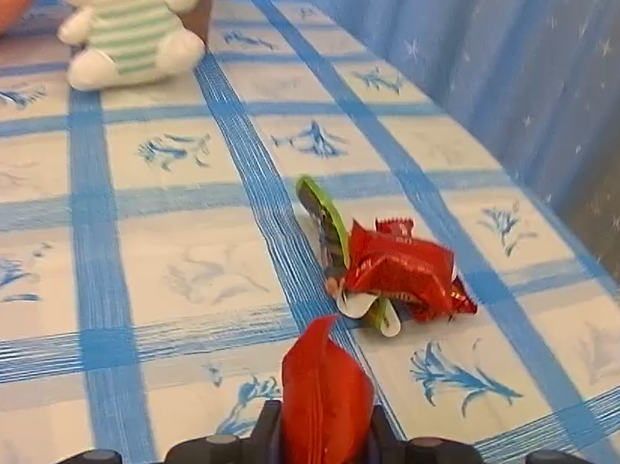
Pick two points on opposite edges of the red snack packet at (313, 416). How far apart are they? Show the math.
True size ≈ 2.1 cm
Edges: (282, 416), (371, 416)
Size in pixels = 371 − 282 = 89 px
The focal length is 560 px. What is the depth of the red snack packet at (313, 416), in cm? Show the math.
Depth = focal length × true size / size in pixels = 560 × 2.1 / 89 = 13.2 cm
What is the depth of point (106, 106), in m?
0.42
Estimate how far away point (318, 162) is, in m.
0.42
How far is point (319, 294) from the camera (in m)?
0.33
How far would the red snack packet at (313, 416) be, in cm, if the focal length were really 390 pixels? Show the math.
Depth = focal length × true size / size in pixels = 390 × 2.1 / 89 = 9.2 cm
